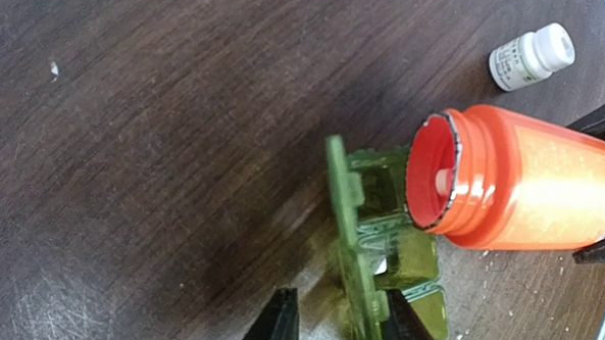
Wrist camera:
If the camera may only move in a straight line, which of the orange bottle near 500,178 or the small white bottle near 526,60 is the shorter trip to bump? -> the orange bottle
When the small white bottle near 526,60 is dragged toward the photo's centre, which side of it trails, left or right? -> right
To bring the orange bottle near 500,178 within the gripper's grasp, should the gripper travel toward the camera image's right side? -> yes
